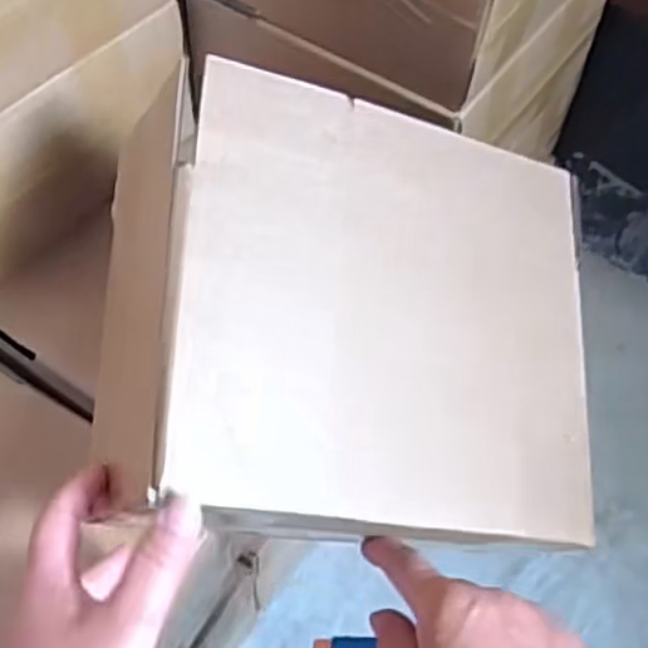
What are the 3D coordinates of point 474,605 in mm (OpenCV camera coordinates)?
(68, 127, 403)

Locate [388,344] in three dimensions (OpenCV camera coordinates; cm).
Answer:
(3.5, 1.1, 46.8)

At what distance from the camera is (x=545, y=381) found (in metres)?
0.502

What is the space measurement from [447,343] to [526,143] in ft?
1.081

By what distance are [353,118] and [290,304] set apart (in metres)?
0.119

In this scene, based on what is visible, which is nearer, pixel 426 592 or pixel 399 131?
pixel 426 592

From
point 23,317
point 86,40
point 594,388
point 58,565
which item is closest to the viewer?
point 58,565

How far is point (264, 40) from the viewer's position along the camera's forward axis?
663 millimetres

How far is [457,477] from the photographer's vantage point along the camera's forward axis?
0.469 m

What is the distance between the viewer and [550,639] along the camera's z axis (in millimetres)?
407

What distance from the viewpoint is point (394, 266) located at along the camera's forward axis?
477mm

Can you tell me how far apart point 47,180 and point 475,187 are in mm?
298

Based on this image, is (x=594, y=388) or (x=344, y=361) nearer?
(x=344, y=361)

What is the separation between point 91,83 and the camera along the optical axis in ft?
1.924

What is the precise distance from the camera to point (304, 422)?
1.420 feet

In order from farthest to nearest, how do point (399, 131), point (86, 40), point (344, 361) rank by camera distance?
point (86, 40) → point (399, 131) → point (344, 361)

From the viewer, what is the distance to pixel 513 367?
496 millimetres

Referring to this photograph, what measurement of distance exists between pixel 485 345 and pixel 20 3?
34.1cm

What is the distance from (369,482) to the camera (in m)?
0.444

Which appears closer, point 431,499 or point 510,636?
point 510,636

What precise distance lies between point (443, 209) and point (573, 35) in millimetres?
281

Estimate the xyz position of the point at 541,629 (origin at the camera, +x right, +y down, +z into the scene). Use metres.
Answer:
(0.099, 0.139, 0.409)

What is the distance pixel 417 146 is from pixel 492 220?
0.065m
